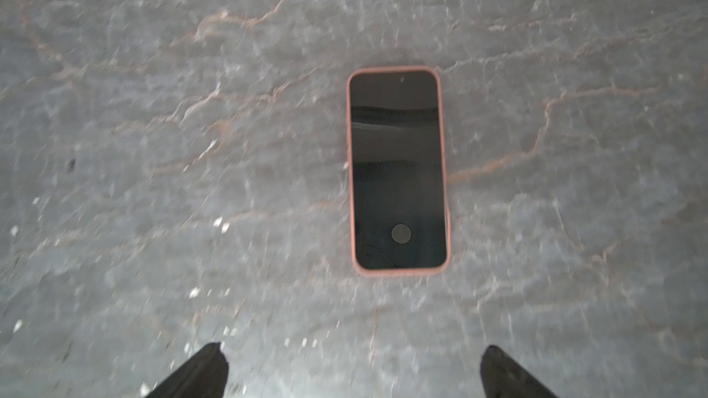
> From the end effector's own viewpoint, up or down to point at the cased phone near (399, 171)?
Up.
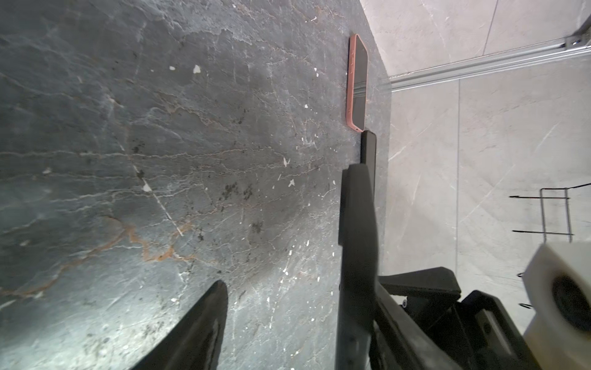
> From the end effector's own viewpoint, up or down to point at the pink-cased phone near (356, 83)?
Up.
